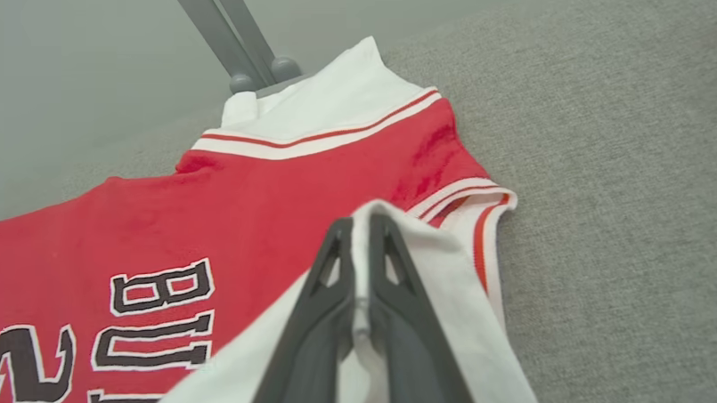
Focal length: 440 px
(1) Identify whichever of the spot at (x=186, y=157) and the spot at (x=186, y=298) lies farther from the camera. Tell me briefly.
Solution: the spot at (x=186, y=157)
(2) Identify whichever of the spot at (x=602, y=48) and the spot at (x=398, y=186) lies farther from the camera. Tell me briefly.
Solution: the spot at (x=602, y=48)
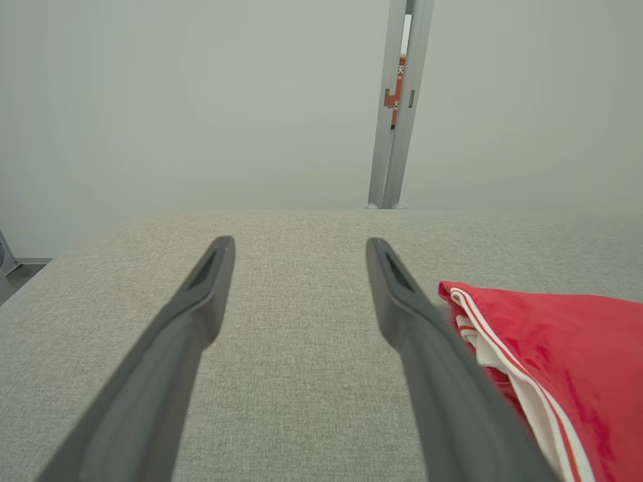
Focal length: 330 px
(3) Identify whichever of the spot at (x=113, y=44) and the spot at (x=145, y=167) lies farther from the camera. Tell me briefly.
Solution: the spot at (x=145, y=167)
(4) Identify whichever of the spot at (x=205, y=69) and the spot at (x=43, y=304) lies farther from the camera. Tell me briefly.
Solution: the spot at (x=205, y=69)
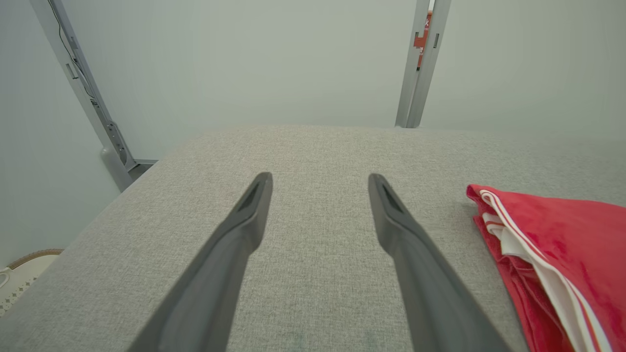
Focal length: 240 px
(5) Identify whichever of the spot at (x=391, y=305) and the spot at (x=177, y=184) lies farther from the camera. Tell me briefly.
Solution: the spot at (x=177, y=184)
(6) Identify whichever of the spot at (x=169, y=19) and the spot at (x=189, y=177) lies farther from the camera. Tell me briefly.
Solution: the spot at (x=169, y=19)
